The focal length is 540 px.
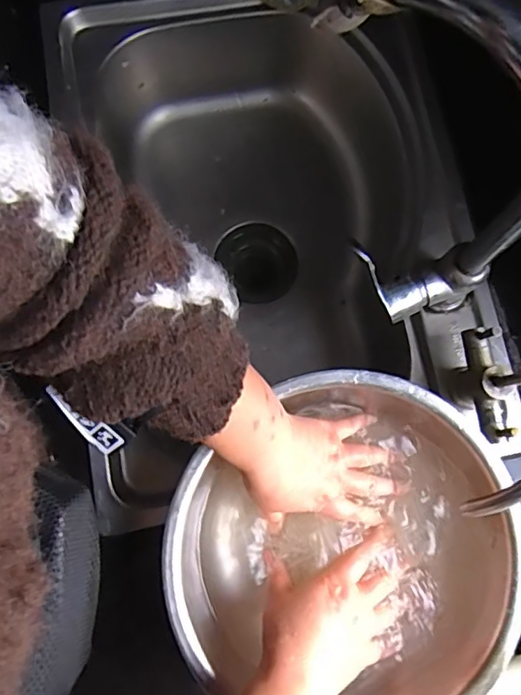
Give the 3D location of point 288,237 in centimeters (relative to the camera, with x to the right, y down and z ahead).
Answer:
(3.8, -15.5, 74.4)

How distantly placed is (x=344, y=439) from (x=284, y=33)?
0.49 meters

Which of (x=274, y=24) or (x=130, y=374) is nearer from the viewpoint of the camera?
(x=130, y=374)

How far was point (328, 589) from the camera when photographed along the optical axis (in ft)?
1.45

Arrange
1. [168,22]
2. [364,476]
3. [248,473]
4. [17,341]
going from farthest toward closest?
[168,22], [364,476], [248,473], [17,341]

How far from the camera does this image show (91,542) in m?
0.42

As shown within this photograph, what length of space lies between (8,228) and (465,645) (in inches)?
17.94

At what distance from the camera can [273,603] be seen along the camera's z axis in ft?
1.47

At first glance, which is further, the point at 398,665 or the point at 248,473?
the point at 398,665

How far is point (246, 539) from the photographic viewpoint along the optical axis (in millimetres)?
485

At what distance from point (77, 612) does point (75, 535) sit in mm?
55

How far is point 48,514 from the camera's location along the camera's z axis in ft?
1.20

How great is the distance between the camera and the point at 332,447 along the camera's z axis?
0.46m

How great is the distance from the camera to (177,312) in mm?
308

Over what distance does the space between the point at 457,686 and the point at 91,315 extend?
0.40 meters

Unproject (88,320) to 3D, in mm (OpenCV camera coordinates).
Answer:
(-87, -15, 276)

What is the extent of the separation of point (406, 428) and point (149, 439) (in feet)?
0.81

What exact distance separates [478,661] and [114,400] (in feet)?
1.16

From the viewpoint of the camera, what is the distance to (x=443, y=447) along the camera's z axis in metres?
0.47

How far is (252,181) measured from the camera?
755 mm

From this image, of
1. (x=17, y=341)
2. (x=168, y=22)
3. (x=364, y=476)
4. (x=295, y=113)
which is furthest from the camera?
(x=295, y=113)

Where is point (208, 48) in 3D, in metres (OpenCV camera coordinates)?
(-0.065, -0.373, 0.653)

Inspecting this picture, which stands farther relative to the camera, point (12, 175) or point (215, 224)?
point (215, 224)
